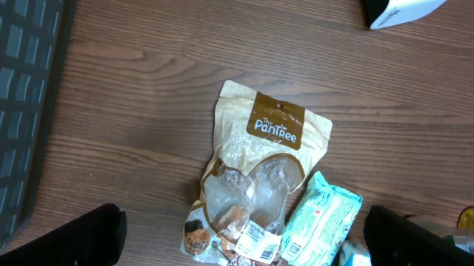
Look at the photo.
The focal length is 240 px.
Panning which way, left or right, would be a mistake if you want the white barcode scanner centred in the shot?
left
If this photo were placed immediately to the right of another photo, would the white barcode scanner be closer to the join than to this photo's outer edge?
no
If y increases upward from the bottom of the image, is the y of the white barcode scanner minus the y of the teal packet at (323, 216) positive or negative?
positive
